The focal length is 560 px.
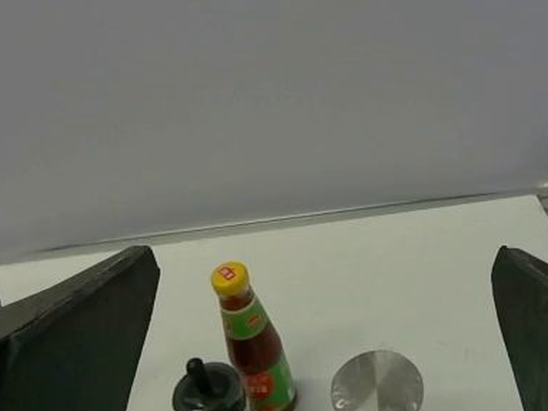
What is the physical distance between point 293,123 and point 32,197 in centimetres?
42.5

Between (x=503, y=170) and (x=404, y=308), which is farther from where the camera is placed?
(x=503, y=170)

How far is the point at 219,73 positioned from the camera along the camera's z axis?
2.424 ft

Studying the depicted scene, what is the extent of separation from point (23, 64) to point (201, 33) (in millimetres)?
243

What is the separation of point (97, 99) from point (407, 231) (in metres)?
0.46

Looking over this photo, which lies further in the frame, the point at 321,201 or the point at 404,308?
the point at 321,201

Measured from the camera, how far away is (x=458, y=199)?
0.83 meters

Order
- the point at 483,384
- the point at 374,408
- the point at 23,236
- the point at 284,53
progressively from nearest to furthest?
1. the point at 374,408
2. the point at 483,384
3. the point at 284,53
4. the point at 23,236

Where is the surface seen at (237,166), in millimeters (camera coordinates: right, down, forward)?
(-52, -58, 828)

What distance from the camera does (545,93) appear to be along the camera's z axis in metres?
0.72

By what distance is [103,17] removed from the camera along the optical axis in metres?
0.70

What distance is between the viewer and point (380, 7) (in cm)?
66.9

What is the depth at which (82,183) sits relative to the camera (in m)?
0.87

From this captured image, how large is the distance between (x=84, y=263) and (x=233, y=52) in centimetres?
39.9

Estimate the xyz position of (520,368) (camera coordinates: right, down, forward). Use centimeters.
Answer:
(5.6, 3.7, 12.4)

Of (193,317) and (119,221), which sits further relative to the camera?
(119,221)

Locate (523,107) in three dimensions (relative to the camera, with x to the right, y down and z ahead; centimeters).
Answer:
(33.9, -13.3, 73.5)

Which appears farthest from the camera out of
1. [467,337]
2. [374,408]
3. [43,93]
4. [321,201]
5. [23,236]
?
[23,236]

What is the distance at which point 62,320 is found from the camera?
0.341 ft

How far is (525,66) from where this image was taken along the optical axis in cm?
69.8

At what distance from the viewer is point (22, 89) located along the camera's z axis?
0.78 m

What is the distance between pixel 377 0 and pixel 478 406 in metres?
0.47
